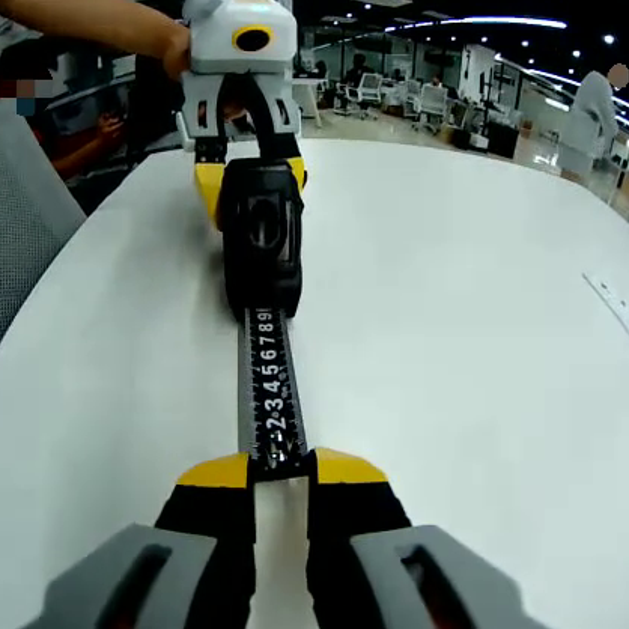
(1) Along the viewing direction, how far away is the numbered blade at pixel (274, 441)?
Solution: Roughly 0.122 metres from the viewpoint.
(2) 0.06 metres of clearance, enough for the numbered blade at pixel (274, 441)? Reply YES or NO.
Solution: YES
